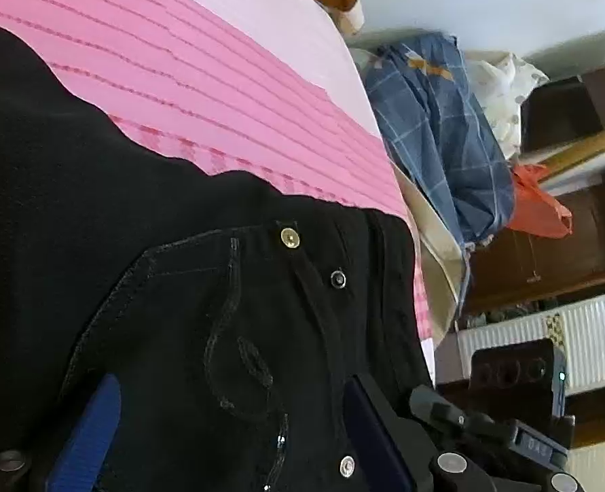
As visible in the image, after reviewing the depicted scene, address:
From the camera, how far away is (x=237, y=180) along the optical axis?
218mm

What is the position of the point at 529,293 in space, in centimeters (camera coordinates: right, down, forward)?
(233.9, 44.5, 380.2)

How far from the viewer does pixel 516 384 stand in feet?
0.938

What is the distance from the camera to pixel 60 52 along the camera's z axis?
15.2 cm

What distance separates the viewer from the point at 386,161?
2.030ft

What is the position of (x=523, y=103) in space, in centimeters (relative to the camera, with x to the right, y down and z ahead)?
(74.2, -46.3, 118.3)

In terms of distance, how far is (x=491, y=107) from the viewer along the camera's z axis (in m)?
1.049

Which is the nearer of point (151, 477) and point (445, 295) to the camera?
point (151, 477)

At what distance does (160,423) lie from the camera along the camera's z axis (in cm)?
14.2

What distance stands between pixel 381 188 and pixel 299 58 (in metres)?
0.207

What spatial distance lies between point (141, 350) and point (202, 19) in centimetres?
24.4

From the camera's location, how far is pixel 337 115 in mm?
471

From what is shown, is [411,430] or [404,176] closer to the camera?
[411,430]

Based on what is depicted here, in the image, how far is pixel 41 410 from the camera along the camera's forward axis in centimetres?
9.7

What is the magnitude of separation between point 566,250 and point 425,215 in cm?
377.7

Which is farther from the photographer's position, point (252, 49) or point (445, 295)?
point (445, 295)

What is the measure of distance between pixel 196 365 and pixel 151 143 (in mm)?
110

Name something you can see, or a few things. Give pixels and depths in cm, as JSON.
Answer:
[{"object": "sequinned back pocket", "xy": [227, 391], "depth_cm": 17.2}]
